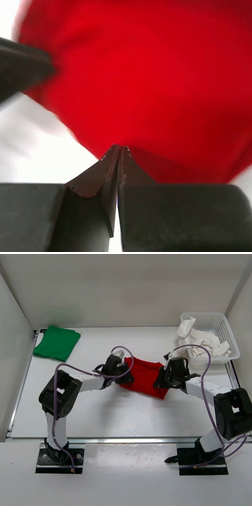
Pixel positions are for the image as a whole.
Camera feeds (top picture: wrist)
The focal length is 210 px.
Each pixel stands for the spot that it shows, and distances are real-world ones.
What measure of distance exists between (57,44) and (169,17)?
0.121 meters

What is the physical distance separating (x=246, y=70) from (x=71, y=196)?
14.6 centimetres

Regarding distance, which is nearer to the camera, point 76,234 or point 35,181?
point 76,234

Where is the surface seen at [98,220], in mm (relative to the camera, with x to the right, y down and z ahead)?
(-9, 30, 63)

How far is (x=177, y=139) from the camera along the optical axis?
6.77 inches

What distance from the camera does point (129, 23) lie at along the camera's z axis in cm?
17.4

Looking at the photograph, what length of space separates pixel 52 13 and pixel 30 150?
175mm

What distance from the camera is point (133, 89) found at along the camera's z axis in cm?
18.3

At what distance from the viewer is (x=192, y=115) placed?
0.163m

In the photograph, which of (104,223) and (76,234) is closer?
(76,234)

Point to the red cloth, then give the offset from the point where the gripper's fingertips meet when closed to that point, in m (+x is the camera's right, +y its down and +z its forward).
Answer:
[169, 79], offset (0.041, -0.057, 0.018)

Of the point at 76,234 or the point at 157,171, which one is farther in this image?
the point at 157,171

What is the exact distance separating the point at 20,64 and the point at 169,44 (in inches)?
5.09

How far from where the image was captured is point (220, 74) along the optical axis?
0.149 meters

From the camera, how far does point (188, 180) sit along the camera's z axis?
6.87 inches

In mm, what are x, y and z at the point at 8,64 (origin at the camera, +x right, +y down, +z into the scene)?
(-101, -53, 176)

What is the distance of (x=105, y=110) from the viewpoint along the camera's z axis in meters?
0.199

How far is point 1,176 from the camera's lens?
337 millimetres
